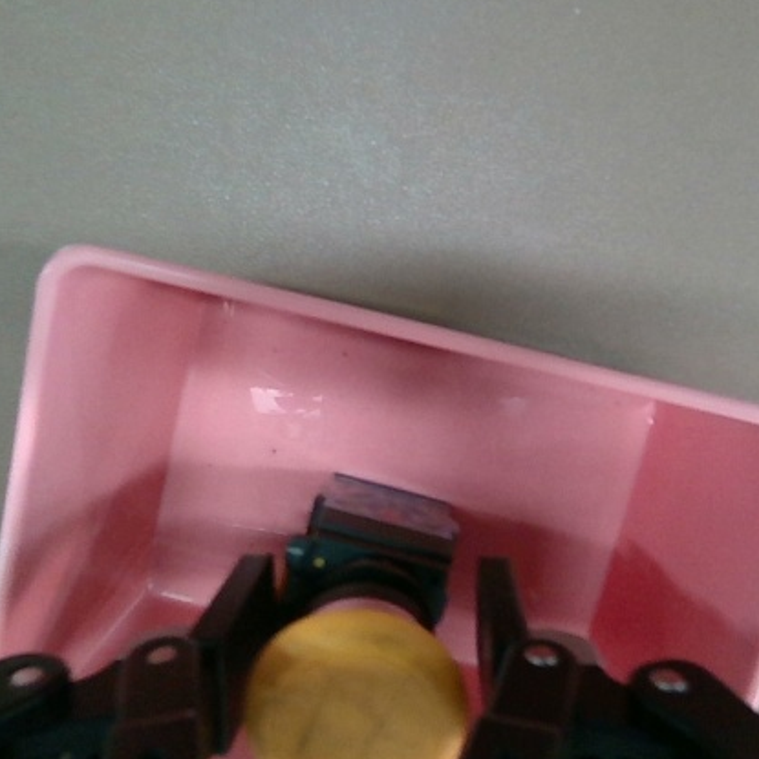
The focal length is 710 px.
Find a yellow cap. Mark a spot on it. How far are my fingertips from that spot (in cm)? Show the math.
Where the fingertips would meet: pixel (380, 599), depth: about 16.4 cm
Yellow cap: pixel (355, 690), depth: about 11.6 cm
Forward = object depth - fingertip depth = 11.6 - 16.4 = -4.8 cm
Right of the fingertips: about -0.1 cm
Down from the fingertips: about -0.2 cm
Straight-line distance = sqrt(forward^2 + right^2 + down^2) = sqrt((-4.8)^2 + (-0.1)^2 + (-0.2)^2) = 4.8 cm
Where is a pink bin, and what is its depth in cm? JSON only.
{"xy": [196, 401], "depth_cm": 19.0}
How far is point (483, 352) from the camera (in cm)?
12.3
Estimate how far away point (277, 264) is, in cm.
18.7
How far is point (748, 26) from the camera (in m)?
0.183
